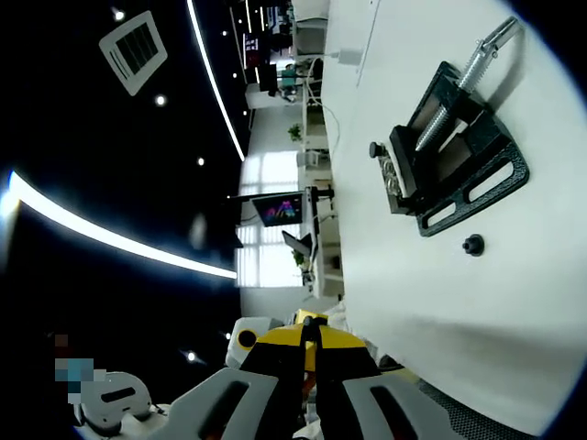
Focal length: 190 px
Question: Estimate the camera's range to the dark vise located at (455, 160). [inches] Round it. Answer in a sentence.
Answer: Seen from the camera, the dark vise located at (455, 160) lies at a depth of 4 in.

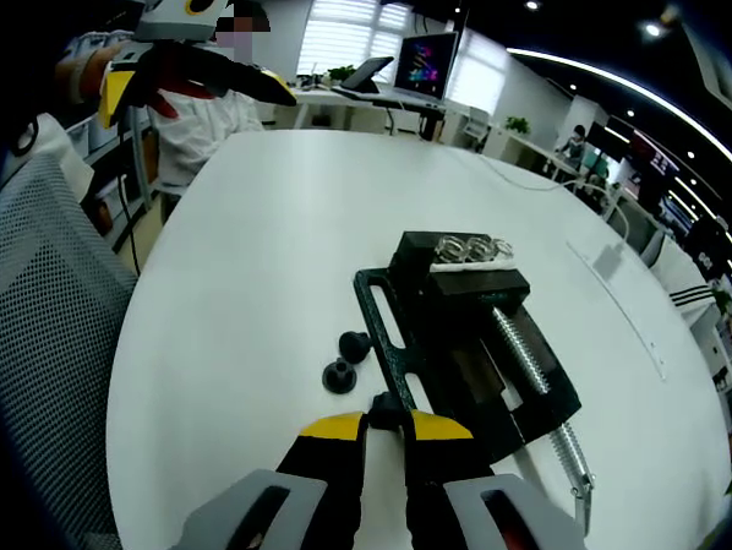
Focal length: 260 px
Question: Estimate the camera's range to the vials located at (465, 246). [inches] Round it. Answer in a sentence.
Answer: Seen from the camera, the vials located at (465, 246) lies at a depth of 6 in.

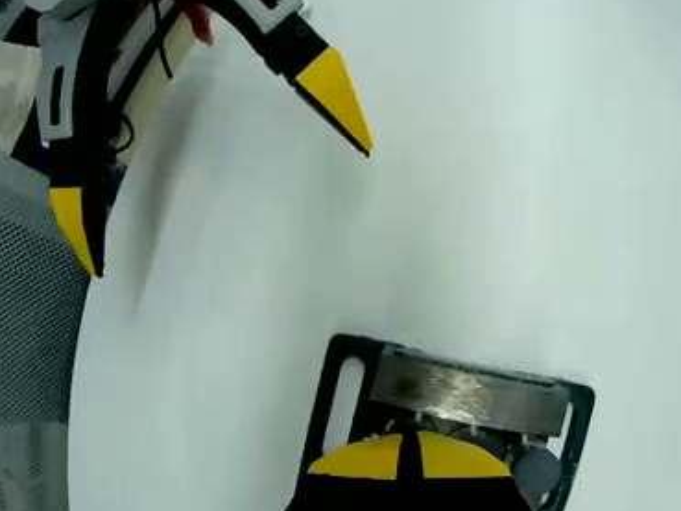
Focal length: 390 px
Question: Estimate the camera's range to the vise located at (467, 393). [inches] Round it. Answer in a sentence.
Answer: Seen from the camera, the vise located at (467, 393) lies at a depth of 5 in.

